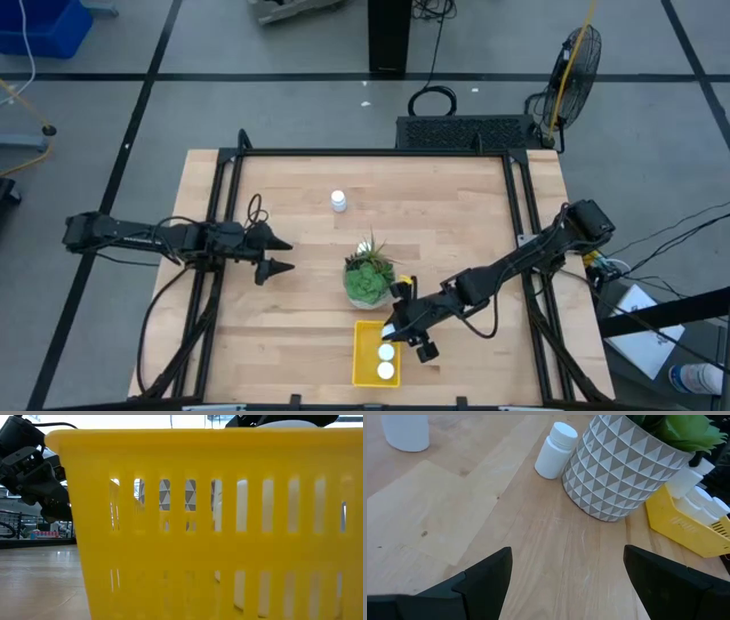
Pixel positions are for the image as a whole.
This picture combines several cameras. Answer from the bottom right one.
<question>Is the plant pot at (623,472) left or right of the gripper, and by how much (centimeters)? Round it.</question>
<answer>right 7</answer>
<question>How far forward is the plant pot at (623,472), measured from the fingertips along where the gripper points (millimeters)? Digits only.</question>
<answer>120</answer>
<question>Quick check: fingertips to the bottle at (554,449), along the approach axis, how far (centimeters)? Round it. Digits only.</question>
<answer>16</answer>
